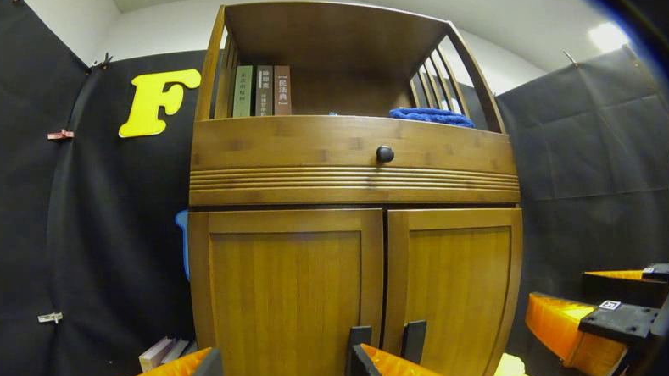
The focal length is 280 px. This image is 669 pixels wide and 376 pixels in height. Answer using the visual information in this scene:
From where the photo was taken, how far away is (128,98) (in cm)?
74.4

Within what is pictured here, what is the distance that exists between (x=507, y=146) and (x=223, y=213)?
1.657ft

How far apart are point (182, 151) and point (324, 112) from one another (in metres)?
0.471

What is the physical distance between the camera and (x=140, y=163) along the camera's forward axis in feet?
2.359

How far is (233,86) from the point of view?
61.8 cm

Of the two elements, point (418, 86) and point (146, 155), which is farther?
point (418, 86)

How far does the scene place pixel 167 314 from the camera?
649 mm

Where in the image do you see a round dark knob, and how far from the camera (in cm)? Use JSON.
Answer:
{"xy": [386, 154], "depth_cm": 37.7}

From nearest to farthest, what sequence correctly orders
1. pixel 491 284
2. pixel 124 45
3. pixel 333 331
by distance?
pixel 333 331 < pixel 491 284 < pixel 124 45

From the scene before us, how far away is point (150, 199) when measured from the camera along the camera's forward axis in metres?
0.708

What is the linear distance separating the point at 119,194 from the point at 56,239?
0.312m

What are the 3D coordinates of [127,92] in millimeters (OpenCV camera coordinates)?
(-742, -452, 747)

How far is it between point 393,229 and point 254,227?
0.646ft

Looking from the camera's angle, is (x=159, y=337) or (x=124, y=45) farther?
(x=124, y=45)

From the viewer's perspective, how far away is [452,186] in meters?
0.398

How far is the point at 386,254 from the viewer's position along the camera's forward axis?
0.383 meters

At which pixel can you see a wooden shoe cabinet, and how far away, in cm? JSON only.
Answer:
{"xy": [352, 168], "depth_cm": 38.6}

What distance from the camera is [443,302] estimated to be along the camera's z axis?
372 mm

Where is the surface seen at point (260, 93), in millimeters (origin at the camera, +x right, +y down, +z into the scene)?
(-174, -276, 631)
